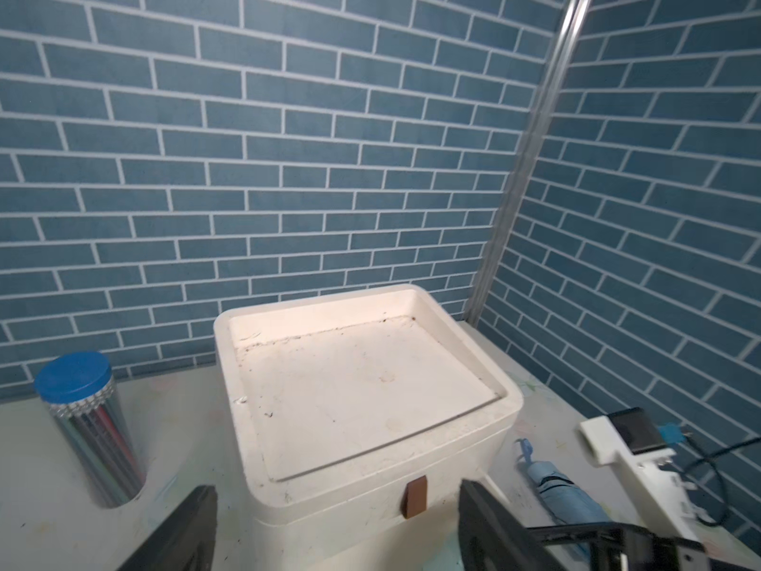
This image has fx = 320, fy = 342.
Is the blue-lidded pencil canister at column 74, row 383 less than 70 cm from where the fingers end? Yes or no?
yes

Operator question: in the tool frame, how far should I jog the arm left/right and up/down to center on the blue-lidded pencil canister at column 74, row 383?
27.7 cm left, 13.4 cm down

